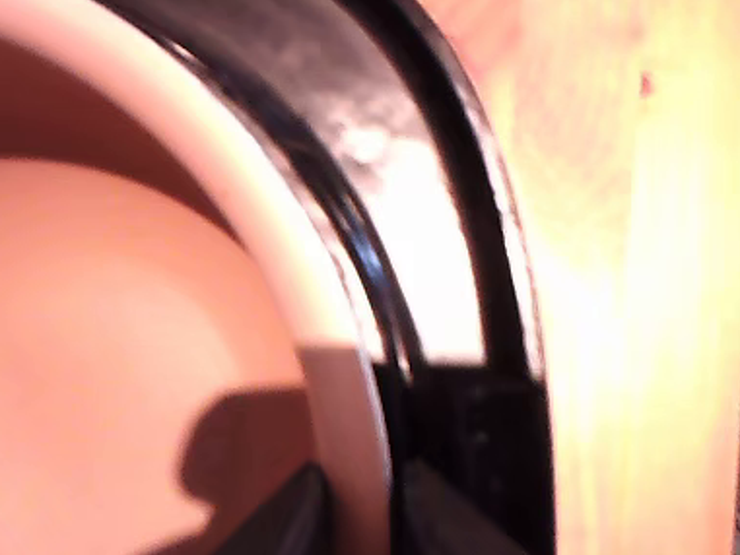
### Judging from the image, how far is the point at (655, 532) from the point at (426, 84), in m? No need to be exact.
0.20 metres.

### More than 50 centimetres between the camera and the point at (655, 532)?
No.

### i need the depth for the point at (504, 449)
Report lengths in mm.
136 millimetres.

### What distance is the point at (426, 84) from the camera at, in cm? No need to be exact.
15 centimetres.

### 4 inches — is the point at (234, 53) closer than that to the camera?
No.

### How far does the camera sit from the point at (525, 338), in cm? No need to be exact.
14 centimetres.

